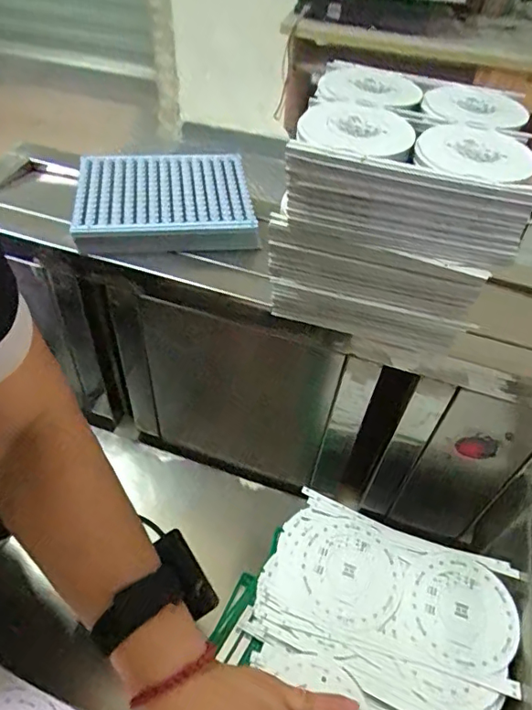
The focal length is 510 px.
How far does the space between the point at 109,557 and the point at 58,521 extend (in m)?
0.044

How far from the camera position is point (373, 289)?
33.4cm

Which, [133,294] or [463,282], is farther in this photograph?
[133,294]

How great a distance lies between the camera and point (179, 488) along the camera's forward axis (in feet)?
2.052

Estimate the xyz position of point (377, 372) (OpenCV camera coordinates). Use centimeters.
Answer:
(9.3, 1.5, 42.4)

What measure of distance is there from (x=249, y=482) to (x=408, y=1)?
2.351 m

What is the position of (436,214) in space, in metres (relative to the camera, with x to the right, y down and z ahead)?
(0.095, -0.078, 0.285)

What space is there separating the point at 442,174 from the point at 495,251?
0.057 m

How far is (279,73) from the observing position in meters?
2.134

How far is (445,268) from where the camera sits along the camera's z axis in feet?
0.987

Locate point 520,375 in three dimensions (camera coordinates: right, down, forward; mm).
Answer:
(185, 15, 373)

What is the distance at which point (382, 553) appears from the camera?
18.61 inches

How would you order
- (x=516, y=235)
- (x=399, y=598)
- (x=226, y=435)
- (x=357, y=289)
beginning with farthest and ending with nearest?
(x=226, y=435) → (x=399, y=598) → (x=357, y=289) → (x=516, y=235)

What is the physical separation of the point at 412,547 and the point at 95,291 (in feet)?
1.275

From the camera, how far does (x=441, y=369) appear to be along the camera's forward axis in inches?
15.41

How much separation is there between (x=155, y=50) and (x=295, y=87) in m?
0.909

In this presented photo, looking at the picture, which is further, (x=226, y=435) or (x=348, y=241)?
(x=226, y=435)

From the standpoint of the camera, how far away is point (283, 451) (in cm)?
57.4

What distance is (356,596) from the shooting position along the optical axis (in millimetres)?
443

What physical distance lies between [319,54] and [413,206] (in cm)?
195.2

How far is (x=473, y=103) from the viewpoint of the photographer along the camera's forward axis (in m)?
0.319

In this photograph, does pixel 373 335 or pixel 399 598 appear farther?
pixel 399 598

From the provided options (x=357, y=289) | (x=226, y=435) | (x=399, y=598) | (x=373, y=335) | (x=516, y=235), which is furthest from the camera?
(x=226, y=435)
